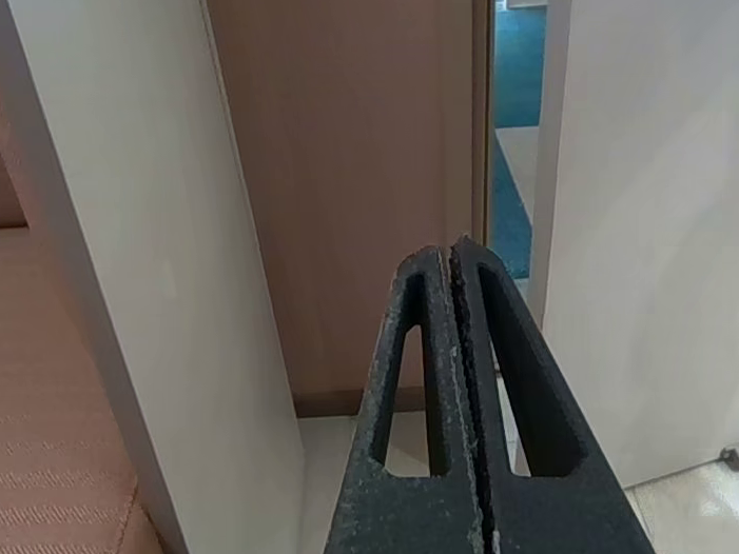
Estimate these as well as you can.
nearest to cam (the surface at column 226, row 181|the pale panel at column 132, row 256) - the pale panel at column 132, row 256
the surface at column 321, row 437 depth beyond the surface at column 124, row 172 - 0.612 meters
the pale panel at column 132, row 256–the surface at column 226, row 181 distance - 0.277 meters
